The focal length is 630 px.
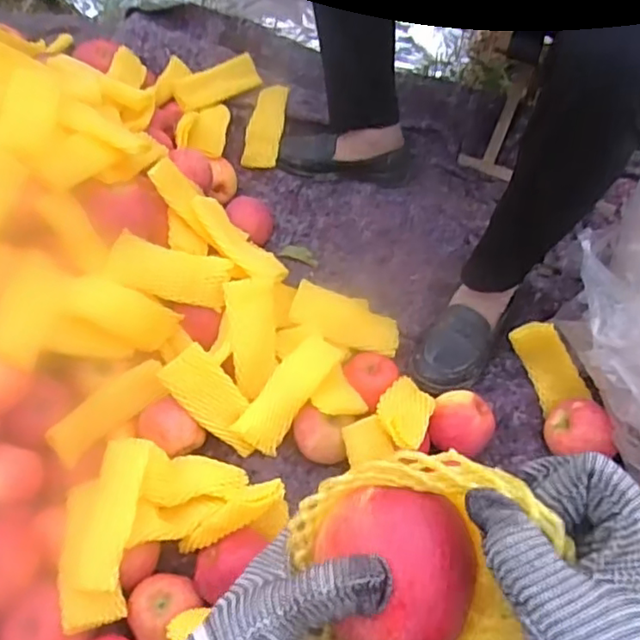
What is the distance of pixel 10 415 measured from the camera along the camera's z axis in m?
0.682

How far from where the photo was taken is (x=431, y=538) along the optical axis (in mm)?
275

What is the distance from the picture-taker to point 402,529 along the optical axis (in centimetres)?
27.5

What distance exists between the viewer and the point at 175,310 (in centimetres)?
83.0

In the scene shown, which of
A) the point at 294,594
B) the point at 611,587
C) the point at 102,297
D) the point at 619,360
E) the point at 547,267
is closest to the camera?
the point at 611,587

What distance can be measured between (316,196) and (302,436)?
47.5cm

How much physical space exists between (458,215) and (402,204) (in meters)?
0.097

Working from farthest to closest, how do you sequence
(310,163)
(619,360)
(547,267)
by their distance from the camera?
(310,163)
(547,267)
(619,360)

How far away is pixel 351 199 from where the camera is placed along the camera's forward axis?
107.9 centimetres

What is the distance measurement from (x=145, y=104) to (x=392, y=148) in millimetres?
409

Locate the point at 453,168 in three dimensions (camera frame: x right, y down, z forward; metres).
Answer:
(0.245, -0.278, 1.145)

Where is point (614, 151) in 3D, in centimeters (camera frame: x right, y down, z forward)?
(29.8, -17.0, 63.3)

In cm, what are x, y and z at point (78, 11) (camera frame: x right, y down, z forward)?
(-52.3, -66.9, 135.9)

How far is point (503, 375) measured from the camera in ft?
2.846

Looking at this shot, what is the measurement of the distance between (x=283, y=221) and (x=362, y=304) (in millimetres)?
256

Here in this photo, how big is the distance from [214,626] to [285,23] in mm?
1283

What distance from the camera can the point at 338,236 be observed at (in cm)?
102.9

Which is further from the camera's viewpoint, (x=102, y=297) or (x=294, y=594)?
(x=102, y=297)

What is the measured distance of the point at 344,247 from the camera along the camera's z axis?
1017 mm

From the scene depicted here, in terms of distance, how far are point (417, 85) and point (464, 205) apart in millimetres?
260

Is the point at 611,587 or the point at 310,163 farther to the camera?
the point at 310,163

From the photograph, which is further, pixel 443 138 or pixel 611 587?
pixel 443 138

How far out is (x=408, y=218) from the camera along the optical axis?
104.7 centimetres
